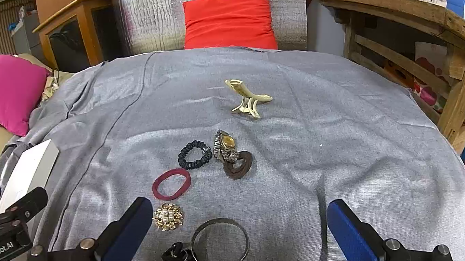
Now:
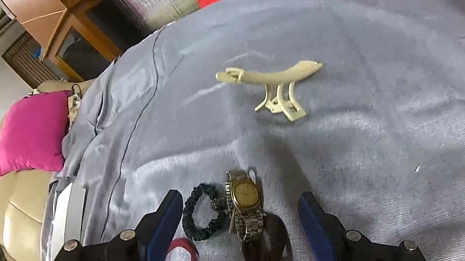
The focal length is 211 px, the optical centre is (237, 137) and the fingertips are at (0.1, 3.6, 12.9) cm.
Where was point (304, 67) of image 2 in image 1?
[262, 96]
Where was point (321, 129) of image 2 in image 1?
[268, 123]
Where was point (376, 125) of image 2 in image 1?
[298, 125]
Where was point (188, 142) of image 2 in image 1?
[180, 124]
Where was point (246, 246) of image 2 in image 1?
[227, 166]
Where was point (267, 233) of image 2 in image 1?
[240, 161]
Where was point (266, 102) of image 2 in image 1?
[240, 107]
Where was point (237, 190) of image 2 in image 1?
[224, 137]
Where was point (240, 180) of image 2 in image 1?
[225, 134]
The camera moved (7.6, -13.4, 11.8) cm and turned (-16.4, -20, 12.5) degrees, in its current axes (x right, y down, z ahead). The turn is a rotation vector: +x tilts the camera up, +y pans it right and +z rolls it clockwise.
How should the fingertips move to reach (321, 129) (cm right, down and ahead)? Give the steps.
Same point in image 1: (268, 123)
Lens distortion: small
With the camera's turn undone = (268, 123) rotated by (16.4, 20, -12.5) degrees = (344, 36)
Shift in y = 36 - 129 = -93 px
Pixels from centre = 36 - 137 = -101 px
Depth = (focal length * move down - pixels from centre * move ahead) / shift = (211 * (-13.4) - (-101) * 11.8) / (-93) = (-2827.4 - (-1191.8)) / (-93) = -1635.6 / (-93) = 17.6 cm
Right of the camera ~ 7.4 cm
Down from the camera ~ -0.7 cm
Offset = (right, down, depth) - fingertips = (7.4, -0.7, 17.6) - (0.1, 3.6, 12.9) = (7.3, -4.3, 4.7) cm
Would the fingertips close on that exact spot? no
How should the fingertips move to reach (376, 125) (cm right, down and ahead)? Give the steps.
Same point in image 1: (298, 125)
Lens distortion: noticeable, but triangulation still works here
With the camera's turn undone = (298, 125) rotated by (16.4, 20, -12.5) degrees = (387, 26)
Shift in y = 26 - 125 = -99 px
Pixels from centre = 26 - 137 = -111 px
Depth = (focal length * move down - pixels from centre * move ahead) / shift = (211 * (-13.4) - (-111) * 11.8) / (-99) = (-2827.4 - (-1309.8)) / (-99) = -1517.6 / (-99) = 15.3 cm
Right of the camera ~ 12.0 cm
Down from the camera ~ -1.0 cm
Offset = (right, down, depth) - fingertips = (12.0, -1.0, 15.3) - (0.1, 3.6, 12.9) = (11.9, -4.6, 2.4) cm
Would the fingertips close on that exact spot? no
